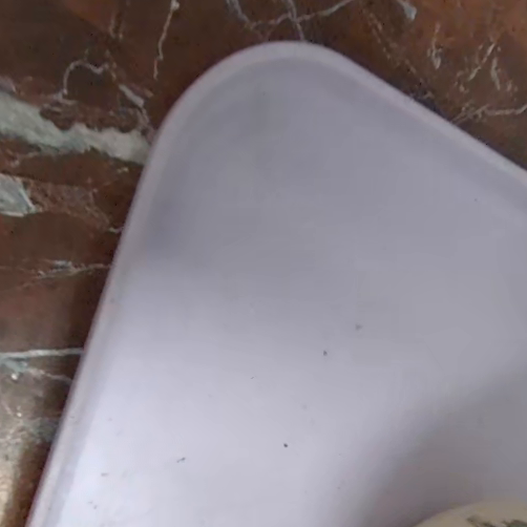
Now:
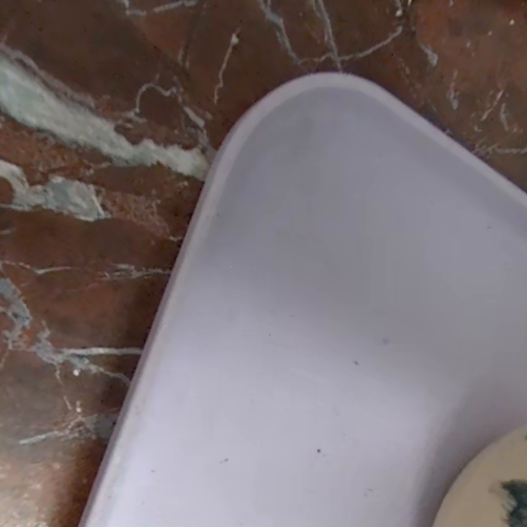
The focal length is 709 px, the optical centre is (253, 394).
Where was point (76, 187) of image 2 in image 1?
[0, 180]
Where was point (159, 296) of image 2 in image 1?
[98, 295]
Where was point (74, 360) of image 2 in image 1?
[11, 364]
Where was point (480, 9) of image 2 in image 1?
out of view
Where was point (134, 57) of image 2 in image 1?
[58, 32]
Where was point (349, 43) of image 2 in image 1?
[310, 0]
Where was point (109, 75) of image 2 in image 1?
[31, 54]
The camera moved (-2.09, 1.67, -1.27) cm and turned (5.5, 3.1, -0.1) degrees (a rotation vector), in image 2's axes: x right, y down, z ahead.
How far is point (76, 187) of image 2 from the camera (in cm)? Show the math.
Same point in image 1: (0, 180)
Lens distortion: small, but non-square pixels can throw off triangulation
Depth by eye ≈ 16.4 cm
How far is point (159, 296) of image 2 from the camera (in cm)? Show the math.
Same point in image 1: (98, 295)
Lens distortion: small, but non-square pixels can throw off triangulation
Depth by eye ≈ 17.8 cm
